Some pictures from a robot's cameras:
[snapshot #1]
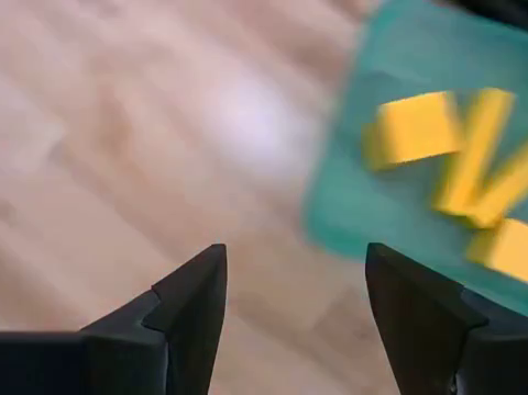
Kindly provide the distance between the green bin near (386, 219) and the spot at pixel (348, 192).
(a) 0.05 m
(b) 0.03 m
b
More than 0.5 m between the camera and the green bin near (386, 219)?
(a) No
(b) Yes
a
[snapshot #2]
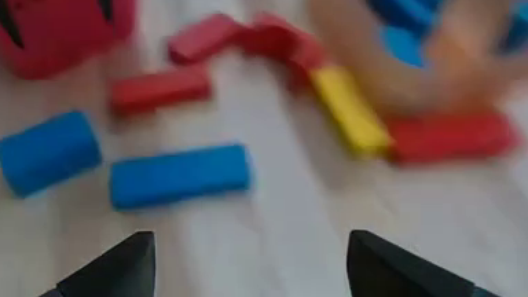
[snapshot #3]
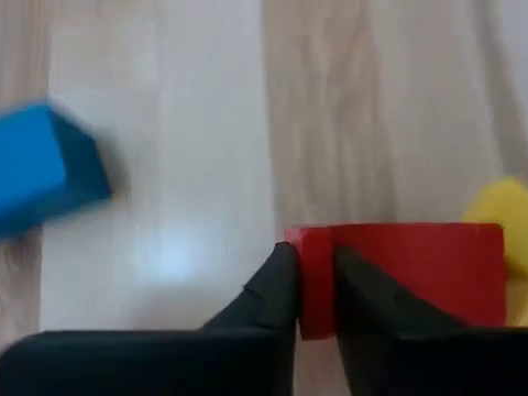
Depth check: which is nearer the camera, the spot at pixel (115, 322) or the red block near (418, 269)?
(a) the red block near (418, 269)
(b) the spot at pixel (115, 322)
a
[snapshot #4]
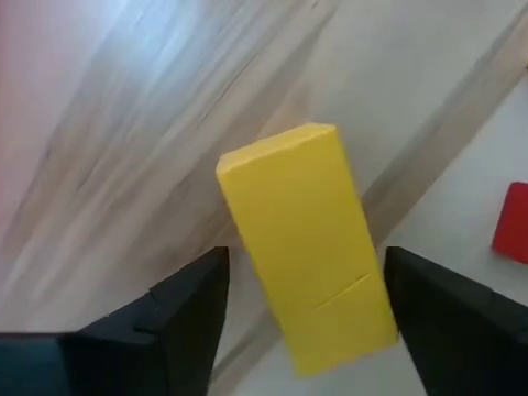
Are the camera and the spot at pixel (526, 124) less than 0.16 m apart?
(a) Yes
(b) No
a
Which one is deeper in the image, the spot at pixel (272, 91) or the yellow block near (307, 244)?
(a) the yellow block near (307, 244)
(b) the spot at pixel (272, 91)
b
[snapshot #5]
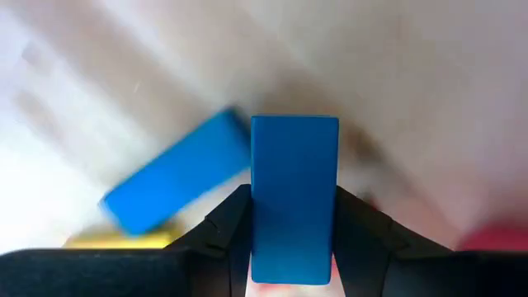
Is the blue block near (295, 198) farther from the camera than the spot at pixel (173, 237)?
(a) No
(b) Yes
a
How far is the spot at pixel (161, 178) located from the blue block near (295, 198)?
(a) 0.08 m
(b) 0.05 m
a
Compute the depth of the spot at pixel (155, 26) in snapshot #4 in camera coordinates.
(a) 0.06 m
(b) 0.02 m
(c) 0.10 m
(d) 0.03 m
c
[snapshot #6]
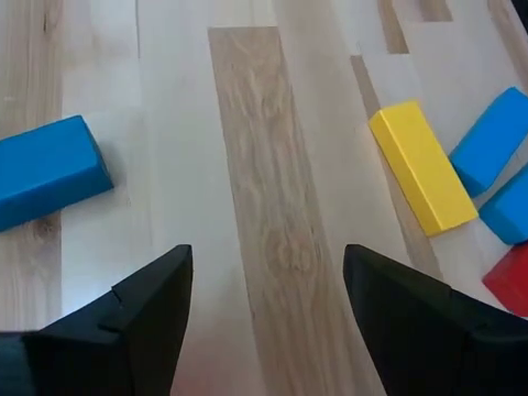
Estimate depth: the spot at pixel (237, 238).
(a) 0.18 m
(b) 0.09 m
a
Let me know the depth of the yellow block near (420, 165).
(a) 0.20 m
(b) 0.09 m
a
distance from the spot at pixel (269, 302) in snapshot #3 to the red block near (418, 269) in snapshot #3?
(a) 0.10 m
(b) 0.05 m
b
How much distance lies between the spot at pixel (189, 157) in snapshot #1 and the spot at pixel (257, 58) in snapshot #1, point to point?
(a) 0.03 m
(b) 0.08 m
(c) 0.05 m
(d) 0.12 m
b
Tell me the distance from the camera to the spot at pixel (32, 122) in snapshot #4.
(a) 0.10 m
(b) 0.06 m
a
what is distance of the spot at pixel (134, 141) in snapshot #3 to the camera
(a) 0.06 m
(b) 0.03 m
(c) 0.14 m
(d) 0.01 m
c
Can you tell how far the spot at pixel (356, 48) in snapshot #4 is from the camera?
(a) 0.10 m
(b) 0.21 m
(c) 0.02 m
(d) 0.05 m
a
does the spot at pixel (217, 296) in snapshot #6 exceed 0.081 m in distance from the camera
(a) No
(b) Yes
b
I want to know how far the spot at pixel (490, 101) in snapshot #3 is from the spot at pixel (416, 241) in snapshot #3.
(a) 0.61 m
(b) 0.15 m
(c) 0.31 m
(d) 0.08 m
d
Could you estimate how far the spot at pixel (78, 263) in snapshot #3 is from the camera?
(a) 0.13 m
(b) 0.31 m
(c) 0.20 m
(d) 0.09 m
a
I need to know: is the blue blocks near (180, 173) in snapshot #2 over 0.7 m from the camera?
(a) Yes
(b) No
b
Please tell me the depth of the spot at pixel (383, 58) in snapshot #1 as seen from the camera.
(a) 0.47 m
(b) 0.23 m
b
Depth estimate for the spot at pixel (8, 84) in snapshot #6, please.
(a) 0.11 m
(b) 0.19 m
b
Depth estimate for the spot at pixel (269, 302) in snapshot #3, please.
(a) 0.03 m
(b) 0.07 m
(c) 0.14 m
b
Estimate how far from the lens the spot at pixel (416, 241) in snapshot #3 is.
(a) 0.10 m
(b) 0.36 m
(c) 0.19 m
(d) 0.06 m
a
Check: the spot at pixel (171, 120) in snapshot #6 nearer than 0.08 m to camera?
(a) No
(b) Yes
a
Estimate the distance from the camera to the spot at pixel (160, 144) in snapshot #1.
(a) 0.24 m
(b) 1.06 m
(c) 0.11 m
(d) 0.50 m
a
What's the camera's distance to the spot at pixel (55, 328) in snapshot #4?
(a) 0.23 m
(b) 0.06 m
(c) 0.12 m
c
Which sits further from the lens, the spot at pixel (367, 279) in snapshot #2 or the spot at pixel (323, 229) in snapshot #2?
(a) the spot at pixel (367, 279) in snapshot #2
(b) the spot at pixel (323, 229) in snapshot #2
b
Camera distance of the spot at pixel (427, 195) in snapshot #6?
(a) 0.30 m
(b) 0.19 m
b
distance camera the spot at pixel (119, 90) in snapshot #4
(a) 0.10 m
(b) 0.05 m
a
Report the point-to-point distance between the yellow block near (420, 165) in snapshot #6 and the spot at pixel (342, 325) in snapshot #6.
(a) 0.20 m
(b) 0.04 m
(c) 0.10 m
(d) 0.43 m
c
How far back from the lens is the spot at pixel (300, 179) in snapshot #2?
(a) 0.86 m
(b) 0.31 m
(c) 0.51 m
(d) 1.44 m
b
